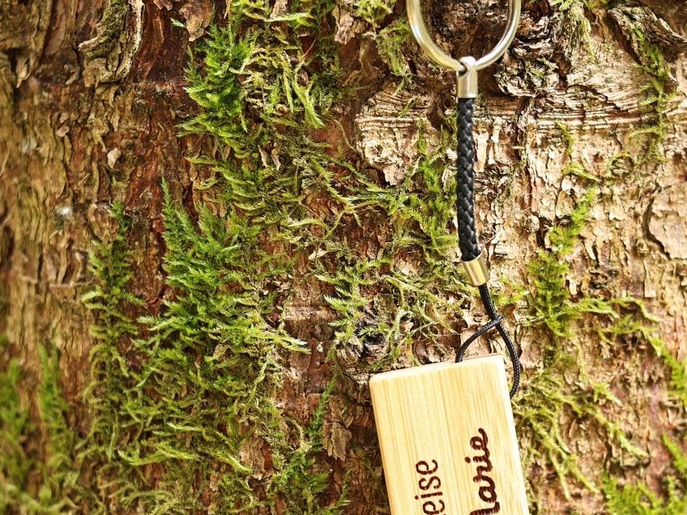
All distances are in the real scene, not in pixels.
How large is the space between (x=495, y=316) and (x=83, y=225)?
0.37 meters

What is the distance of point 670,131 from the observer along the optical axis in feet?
3.24

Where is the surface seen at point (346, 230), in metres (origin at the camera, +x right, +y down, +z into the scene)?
(0.00, -0.02, 0.97)

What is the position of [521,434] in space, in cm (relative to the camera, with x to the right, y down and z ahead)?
(16, 15, 99)

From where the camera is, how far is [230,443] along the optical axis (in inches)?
39.2

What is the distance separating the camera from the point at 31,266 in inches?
43.9

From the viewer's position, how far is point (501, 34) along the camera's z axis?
3.14ft

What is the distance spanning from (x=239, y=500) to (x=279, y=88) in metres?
0.35

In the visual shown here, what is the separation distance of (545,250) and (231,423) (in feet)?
1.01

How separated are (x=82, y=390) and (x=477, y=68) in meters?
0.46

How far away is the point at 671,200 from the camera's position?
38.9 inches

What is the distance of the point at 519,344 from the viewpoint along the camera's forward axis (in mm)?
981

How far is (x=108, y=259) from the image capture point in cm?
104

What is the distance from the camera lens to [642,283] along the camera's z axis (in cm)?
99

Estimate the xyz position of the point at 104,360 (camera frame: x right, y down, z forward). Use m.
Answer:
(-0.21, 0.09, 1.05)

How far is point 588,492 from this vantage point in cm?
99

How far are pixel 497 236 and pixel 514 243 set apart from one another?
0.02 metres

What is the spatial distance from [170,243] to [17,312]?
0.73ft
